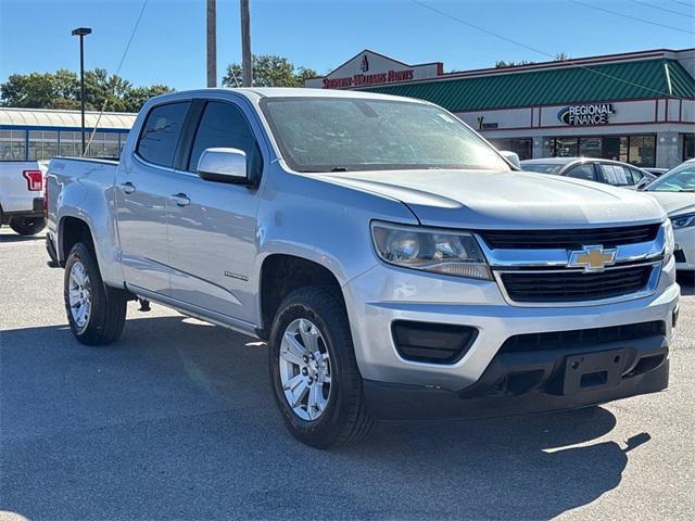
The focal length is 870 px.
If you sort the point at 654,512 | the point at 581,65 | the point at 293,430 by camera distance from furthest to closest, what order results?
the point at 581,65 → the point at 293,430 → the point at 654,512

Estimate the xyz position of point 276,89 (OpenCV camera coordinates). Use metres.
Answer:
(-0.49, -1.19, 6.02)

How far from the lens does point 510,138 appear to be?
3762 cm

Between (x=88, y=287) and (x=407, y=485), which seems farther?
(x=88, y=287)

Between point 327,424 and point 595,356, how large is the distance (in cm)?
138

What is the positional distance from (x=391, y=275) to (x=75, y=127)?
161ft

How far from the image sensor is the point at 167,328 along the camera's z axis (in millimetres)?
8164

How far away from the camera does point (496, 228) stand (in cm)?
404

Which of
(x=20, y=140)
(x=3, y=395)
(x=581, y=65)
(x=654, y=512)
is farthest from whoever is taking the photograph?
(x=20, y=140)

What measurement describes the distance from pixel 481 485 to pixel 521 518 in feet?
1.35

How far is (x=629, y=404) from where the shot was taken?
553cm

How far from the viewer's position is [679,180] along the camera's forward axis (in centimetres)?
1188

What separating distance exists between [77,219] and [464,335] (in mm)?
4598

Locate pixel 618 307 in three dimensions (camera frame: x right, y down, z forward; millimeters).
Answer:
(1335, 233, 4273)

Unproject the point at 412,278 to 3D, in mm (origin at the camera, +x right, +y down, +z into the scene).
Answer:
(301, 84, 4047)

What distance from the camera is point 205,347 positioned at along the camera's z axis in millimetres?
7266

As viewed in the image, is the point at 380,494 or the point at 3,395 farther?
the point at 3,395

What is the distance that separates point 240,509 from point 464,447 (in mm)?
1403

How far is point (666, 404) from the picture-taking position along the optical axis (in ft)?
18.1

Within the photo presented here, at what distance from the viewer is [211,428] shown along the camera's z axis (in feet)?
16.6

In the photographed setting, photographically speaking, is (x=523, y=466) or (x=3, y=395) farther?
(x=3, y=395)

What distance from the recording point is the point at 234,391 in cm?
588

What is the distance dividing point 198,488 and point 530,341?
1.72 meters
